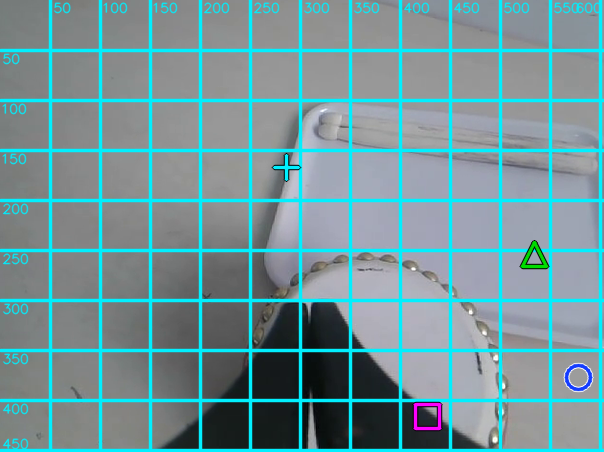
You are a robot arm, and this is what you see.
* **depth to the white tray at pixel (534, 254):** 362 millimeters
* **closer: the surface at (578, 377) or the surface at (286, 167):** the surface at (578, 377)
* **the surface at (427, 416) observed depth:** 70 millimeters
